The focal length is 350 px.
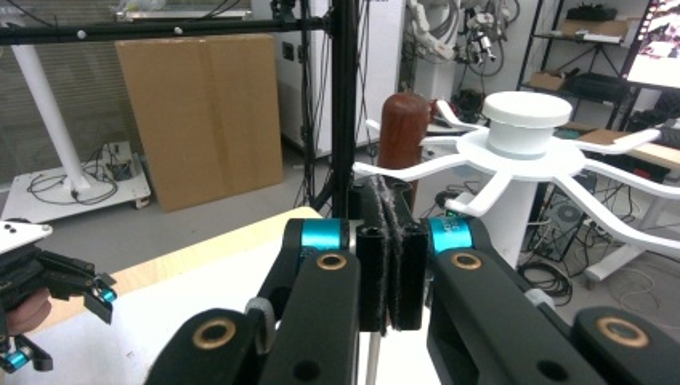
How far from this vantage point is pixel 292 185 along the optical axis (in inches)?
88.00

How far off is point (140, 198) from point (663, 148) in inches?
92.90

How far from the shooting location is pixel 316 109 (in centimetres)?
168.5

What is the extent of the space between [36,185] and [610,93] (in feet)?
12.237

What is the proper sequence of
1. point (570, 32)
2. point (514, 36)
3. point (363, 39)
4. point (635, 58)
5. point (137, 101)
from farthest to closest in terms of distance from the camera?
point (514, 36)
point (570, 32)
point (137, 101)
point (635, 58)
point (363, 39)

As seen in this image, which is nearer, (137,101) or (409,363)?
(409,363)

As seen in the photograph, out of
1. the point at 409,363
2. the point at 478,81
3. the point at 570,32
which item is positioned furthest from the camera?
the point at 478,81

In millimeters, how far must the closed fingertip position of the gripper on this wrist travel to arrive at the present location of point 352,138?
1444

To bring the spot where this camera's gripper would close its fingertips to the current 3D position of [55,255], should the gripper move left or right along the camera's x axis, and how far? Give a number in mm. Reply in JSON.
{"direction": "left", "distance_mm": 328}

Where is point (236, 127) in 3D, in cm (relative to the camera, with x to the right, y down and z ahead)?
(-58.2, -36.8, 196.8)

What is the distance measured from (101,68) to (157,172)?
87.6 centimetres

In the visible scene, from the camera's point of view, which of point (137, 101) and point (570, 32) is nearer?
point (137, 101)

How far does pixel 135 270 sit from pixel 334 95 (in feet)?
3.298

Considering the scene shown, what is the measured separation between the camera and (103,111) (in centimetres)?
223.5

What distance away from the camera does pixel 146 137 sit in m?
1.759

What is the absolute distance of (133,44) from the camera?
154.2 centimetres

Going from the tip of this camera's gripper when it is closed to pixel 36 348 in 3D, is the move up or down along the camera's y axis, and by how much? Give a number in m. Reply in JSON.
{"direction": "down", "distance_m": 0.137}

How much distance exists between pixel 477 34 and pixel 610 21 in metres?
0.858

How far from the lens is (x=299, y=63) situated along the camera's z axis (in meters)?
2.191

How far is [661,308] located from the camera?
4.569 feet

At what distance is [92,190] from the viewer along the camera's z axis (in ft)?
6.480

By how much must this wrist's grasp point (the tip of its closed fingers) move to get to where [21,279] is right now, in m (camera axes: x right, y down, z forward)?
(-0.335, 0.081, 0.242)

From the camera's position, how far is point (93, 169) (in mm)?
2148

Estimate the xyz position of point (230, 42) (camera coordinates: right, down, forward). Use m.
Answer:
(-0.552, -0.757, 1.749)

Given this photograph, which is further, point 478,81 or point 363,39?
point 478,81

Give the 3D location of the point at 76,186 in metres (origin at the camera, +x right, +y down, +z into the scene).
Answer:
(-1.498, -0.033, 1.964)

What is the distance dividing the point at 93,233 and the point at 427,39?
8.148ft
